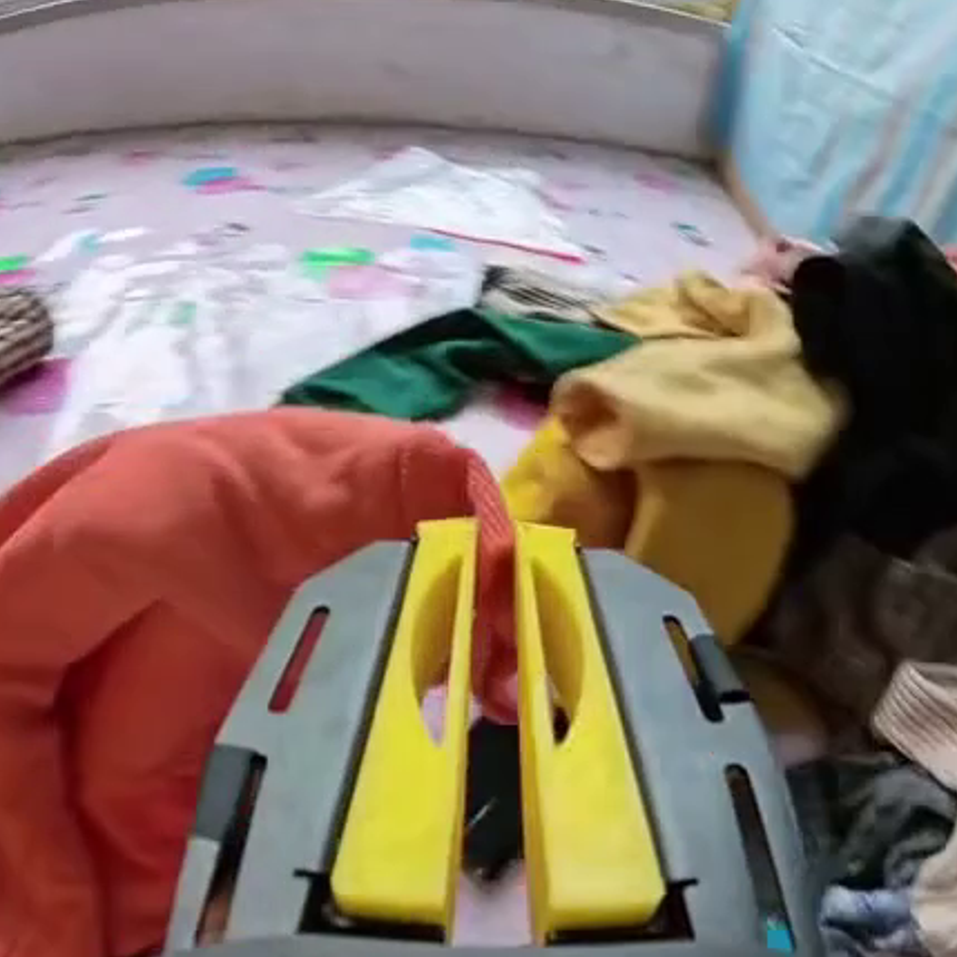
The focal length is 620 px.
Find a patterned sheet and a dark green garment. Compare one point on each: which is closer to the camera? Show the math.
Patterned sheet: pixel (204, 275), depth ≈ 110.6 cm
Dark green garment: pixel (427, 371), depth ≈ 93.2 cm
Depths: 93.2 < 110.6
Answer: dark green garment
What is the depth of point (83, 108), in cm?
172.3
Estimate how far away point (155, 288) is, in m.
1.07
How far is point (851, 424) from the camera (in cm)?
63.6
